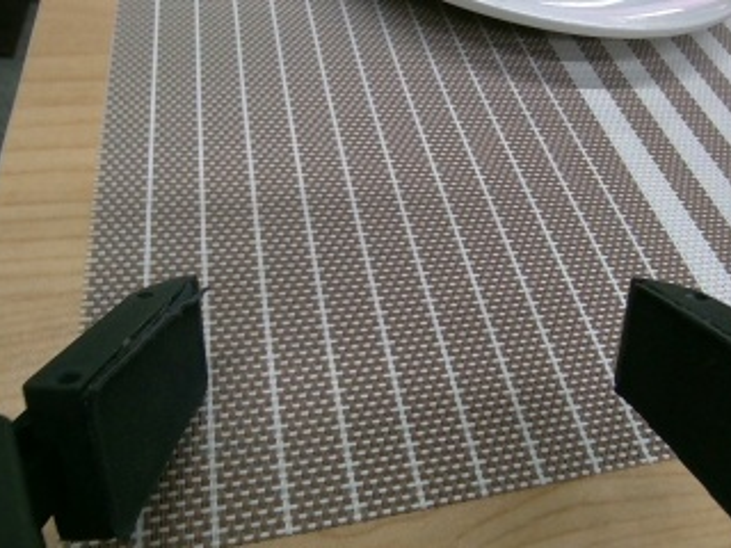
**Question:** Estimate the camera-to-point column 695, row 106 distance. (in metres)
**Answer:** 0.176

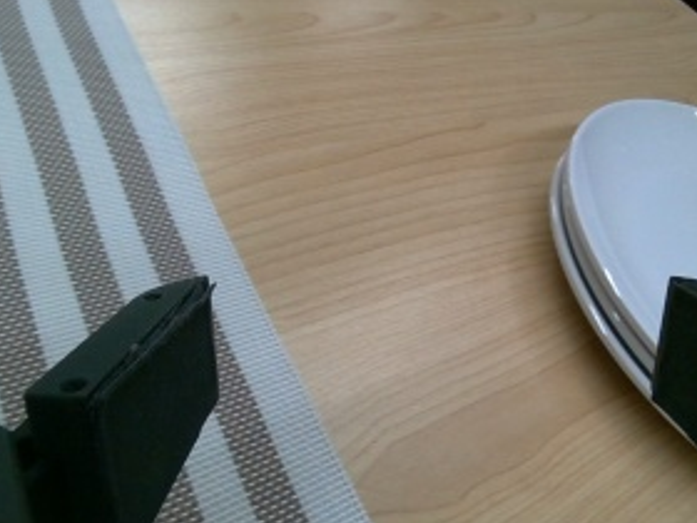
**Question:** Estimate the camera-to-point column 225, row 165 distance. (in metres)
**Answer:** 0.205

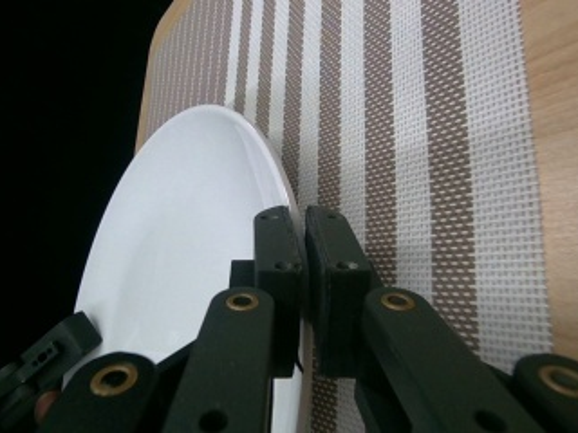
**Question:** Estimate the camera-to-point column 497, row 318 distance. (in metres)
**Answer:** 0.092

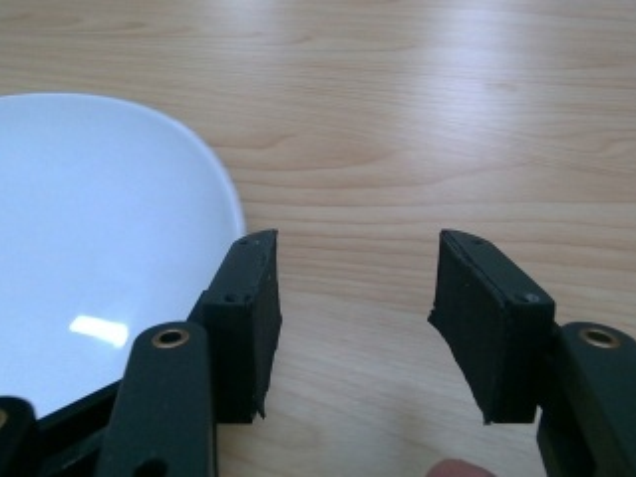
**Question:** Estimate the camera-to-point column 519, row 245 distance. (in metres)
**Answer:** 0.165

